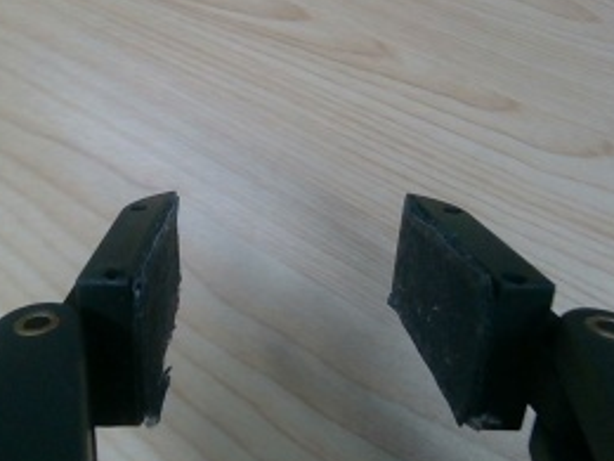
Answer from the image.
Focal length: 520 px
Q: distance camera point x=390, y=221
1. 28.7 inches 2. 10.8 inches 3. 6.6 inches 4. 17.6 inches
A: 3.
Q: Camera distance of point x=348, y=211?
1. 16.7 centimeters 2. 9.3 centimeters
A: 1.
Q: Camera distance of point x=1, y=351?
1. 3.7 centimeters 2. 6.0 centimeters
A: 2.
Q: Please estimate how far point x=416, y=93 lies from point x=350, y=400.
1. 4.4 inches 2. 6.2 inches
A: 1.
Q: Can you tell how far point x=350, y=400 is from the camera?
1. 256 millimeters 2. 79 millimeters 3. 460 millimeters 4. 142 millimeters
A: 4.
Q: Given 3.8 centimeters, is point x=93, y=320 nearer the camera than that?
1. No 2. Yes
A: 1.
